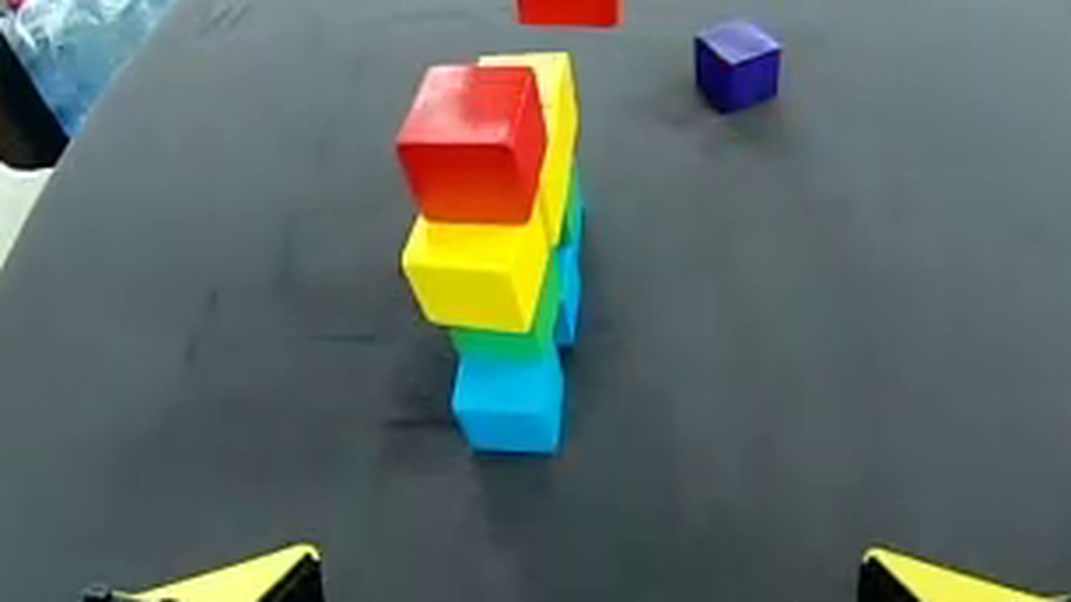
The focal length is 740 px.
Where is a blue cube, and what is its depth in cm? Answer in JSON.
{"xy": [502, 397], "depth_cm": 23.0}
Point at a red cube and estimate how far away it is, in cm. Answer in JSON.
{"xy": [470, 138], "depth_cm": 17.4}
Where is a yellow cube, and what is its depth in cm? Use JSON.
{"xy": [477, 274], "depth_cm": 18.8}
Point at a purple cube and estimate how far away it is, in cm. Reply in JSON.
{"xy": [736, 57], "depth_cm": 32.3}
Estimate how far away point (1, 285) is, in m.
0.334
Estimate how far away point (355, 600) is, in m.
0.222
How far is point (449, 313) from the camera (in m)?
0.202
